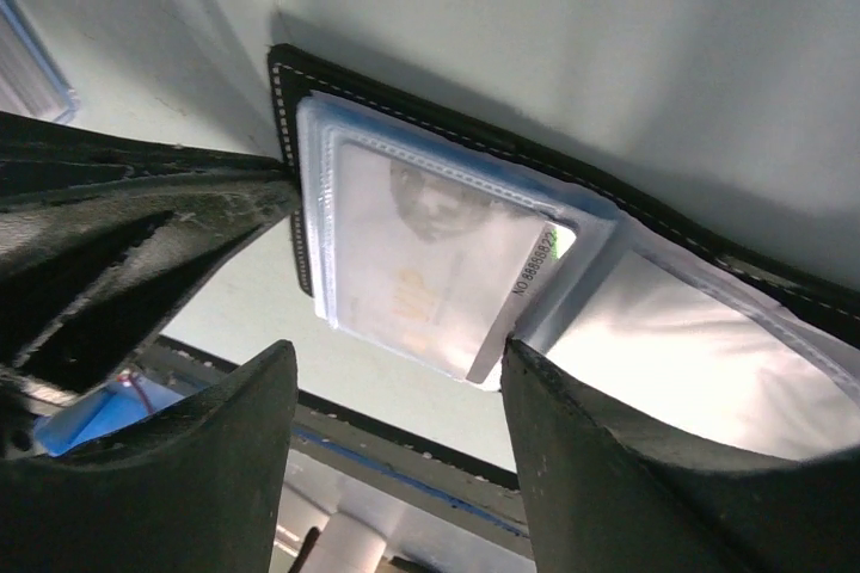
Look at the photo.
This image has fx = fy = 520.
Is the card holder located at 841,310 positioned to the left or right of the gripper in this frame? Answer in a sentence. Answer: Relative to the end effector, the card holder located at 841,310 falls on the right.
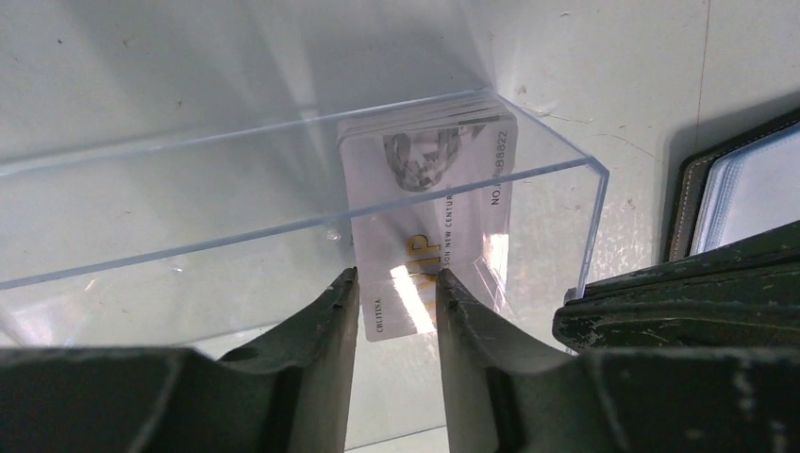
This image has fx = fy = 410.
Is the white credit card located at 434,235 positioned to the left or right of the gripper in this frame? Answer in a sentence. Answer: Relative to the end effector, the white credit card located at 434,235 falls on the right.
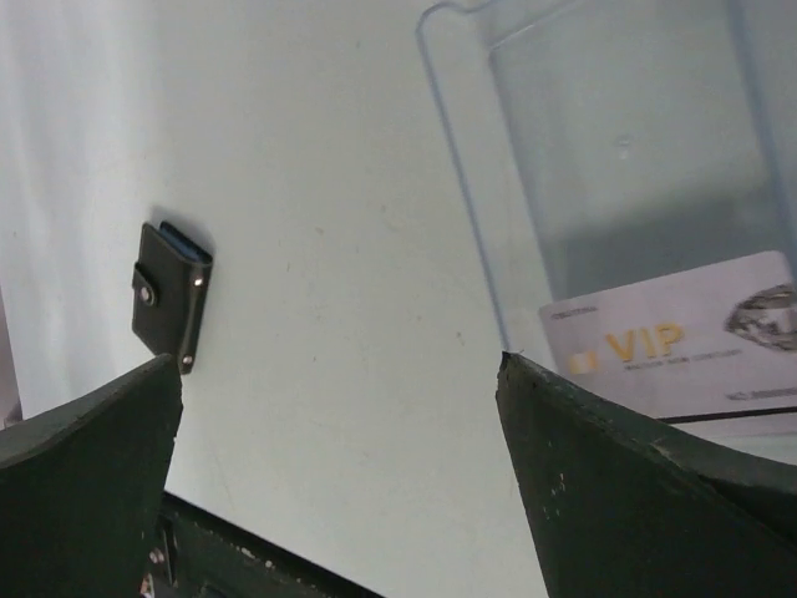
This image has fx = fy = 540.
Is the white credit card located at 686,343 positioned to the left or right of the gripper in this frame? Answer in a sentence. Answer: Relative to the end effector, the white credit card located at 686,343 falls on the right.
